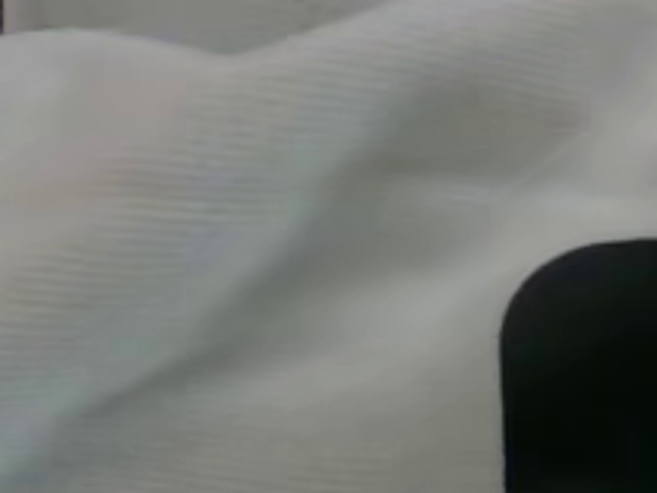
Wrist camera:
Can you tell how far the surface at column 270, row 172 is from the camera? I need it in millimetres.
63 millimetres.
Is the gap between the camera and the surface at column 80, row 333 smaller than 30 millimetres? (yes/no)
No.
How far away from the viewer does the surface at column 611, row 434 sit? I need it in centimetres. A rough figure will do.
6 centimetres.
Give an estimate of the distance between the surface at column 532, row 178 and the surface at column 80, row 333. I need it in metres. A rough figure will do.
0.03 metres.
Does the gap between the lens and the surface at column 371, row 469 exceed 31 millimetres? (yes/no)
Yes.
